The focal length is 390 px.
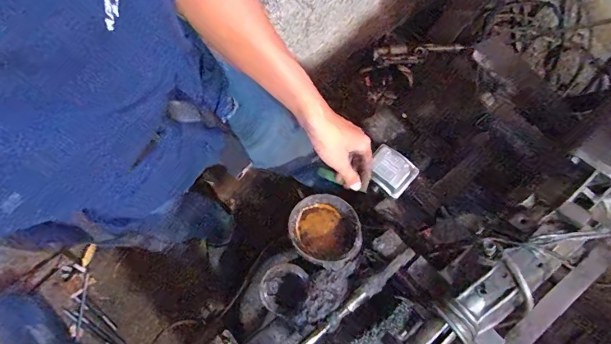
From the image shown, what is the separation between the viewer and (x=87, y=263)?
4.290ft

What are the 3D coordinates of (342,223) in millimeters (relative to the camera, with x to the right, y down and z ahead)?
(66, 90, 677)

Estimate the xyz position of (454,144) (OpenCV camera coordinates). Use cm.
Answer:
(55.5, -10.3, 143.7)

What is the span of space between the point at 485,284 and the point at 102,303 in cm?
118.8

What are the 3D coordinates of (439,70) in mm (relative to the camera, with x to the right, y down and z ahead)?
(487, -368, 1403)

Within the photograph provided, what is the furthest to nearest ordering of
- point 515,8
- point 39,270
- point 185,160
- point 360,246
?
point 515,8
point 39,270
point 360,246
point 185,160

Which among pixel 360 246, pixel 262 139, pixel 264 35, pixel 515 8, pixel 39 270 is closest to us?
pixel 264 35

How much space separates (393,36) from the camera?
54.88 inches

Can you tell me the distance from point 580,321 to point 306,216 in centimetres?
113.6

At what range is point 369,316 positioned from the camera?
28.34 inches

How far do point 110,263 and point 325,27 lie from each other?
1.064 meters

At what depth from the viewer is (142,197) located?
1.596 feet

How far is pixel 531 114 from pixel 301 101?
1174 millimetres

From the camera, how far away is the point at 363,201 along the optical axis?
73.2 cm

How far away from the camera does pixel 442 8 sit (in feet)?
4.447

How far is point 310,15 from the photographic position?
3.714ft

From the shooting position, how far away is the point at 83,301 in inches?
49.19

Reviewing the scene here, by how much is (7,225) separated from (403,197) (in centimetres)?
60.7

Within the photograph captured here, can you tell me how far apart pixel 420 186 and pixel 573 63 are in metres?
1.106

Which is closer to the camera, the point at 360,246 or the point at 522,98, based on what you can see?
the point at 360,246

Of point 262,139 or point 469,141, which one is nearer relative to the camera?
point 262,139

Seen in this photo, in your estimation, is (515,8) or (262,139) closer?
(262,139)

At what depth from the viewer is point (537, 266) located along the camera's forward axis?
1.748ft
